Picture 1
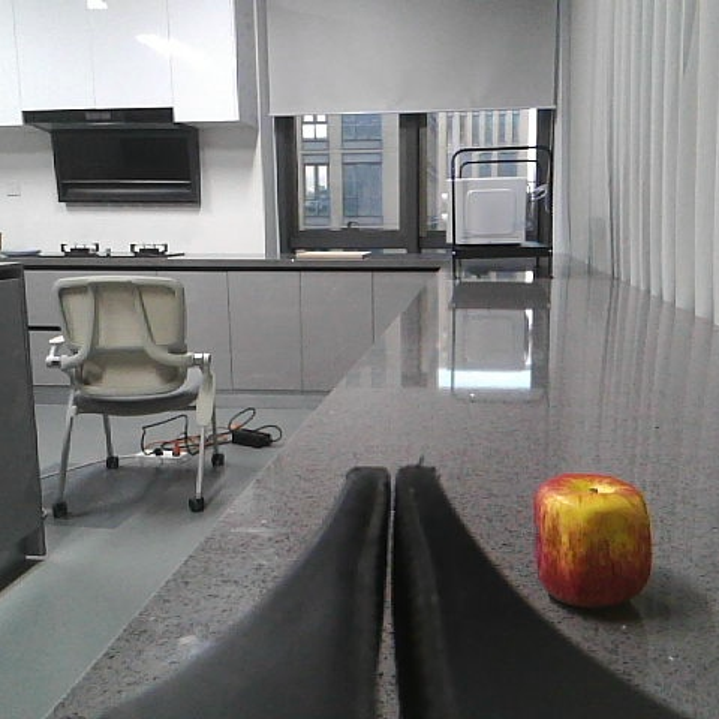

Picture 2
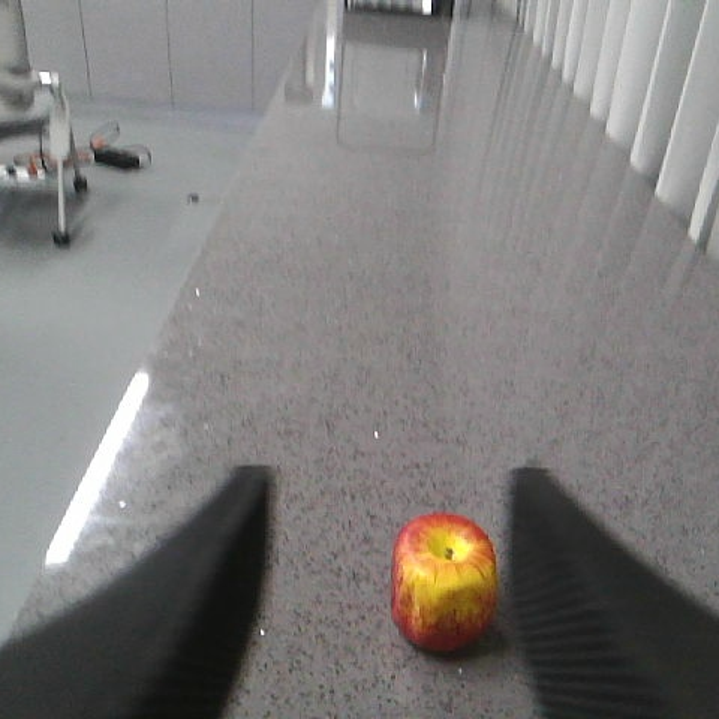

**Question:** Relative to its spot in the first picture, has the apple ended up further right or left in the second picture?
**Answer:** left

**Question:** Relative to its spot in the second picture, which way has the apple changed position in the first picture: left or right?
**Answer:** right

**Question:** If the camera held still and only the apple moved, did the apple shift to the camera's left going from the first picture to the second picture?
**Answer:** yes

